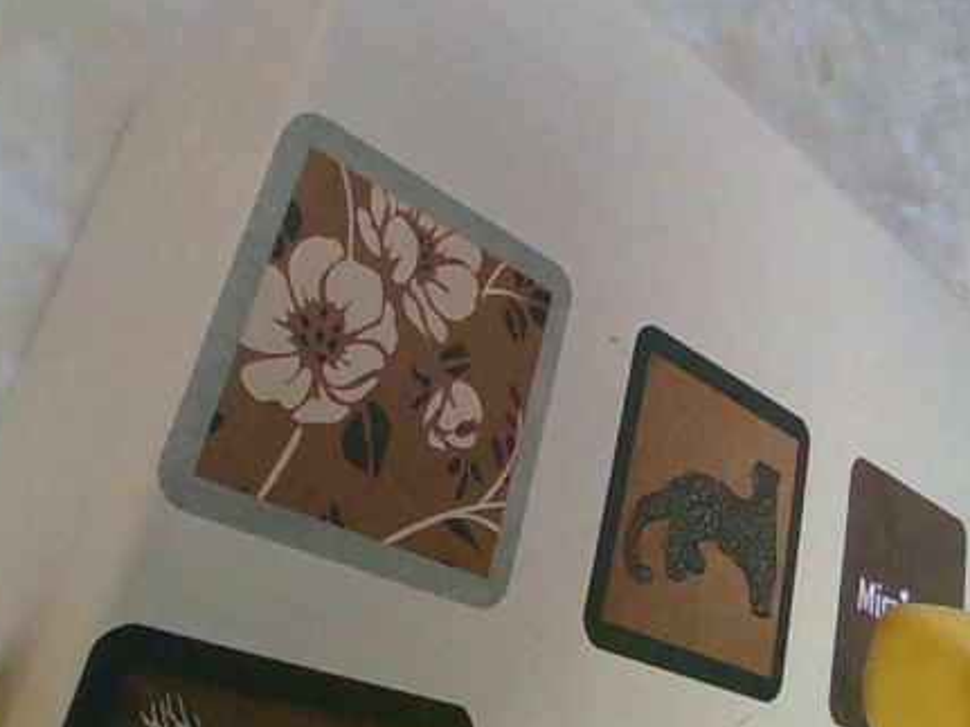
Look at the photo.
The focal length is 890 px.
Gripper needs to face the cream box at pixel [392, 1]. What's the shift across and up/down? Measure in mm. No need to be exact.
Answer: 4 mm left and 61 mm up.
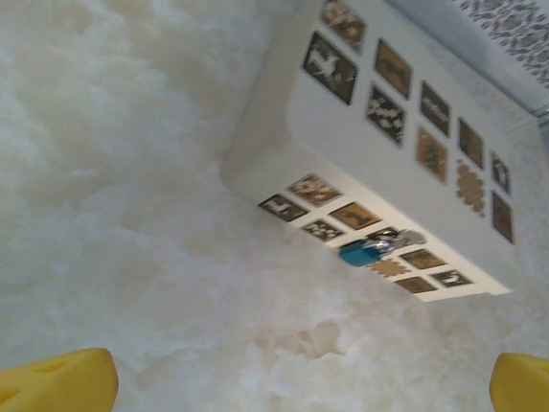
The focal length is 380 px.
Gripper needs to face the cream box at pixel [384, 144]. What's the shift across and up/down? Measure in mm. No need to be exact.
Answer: 53 mm right and 16 mm up.
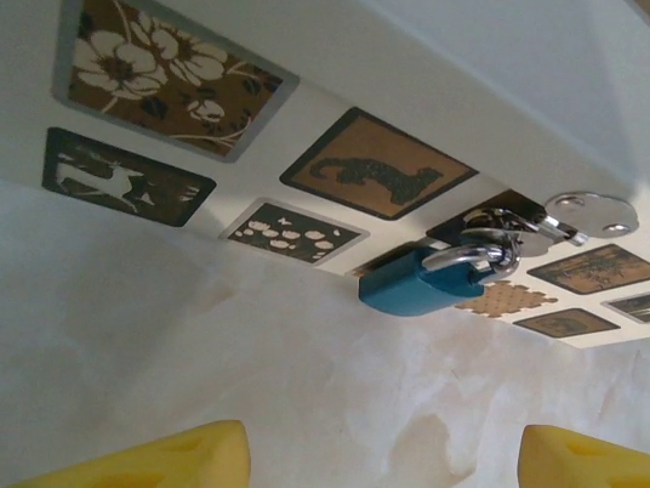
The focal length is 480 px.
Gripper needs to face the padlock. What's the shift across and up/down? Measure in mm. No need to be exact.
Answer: 8 mm right and 17 mm up.
